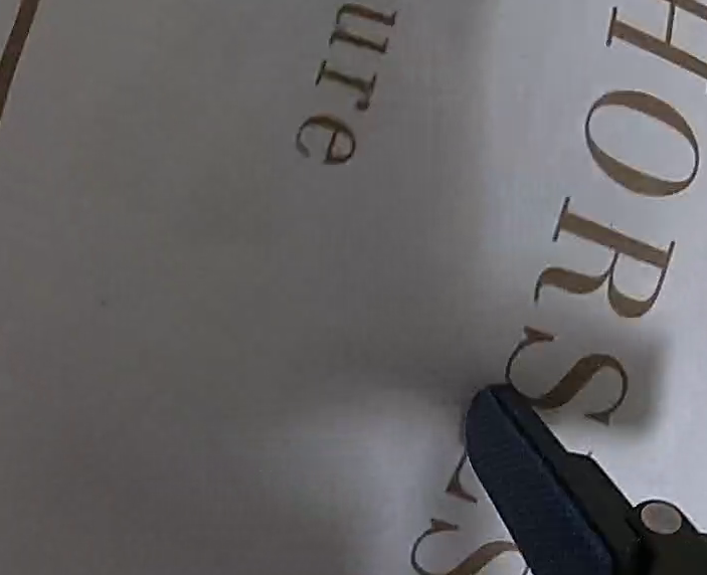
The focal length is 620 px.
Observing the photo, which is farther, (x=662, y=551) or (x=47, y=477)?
(x=47, y=477)

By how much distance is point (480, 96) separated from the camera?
109 mm

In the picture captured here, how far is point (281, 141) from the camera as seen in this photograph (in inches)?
4.34

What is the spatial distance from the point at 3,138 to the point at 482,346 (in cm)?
10.6

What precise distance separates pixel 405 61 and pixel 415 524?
8.9 centimetres

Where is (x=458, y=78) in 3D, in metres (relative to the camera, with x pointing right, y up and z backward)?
(0.021, 0.037, -0.109)

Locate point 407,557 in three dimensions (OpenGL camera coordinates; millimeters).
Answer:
(14, -56, -120)

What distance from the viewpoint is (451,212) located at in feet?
0.365

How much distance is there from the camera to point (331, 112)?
0.360 ft

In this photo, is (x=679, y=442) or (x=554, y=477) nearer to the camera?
(x=554, y=477)

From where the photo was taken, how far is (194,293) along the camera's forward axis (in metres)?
0.114

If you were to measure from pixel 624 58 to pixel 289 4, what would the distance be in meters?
0.067

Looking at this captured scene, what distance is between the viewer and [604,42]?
10.7 cm

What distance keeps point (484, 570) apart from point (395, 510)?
25 millimetres

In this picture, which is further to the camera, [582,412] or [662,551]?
[582,412]

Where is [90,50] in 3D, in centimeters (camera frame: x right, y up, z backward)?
(-5.2, 4.8, -10.9)

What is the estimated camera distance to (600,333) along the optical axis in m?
0.113

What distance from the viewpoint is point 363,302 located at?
0.113 metres

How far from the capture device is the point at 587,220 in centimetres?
11.1

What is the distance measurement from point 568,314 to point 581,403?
0.018 m
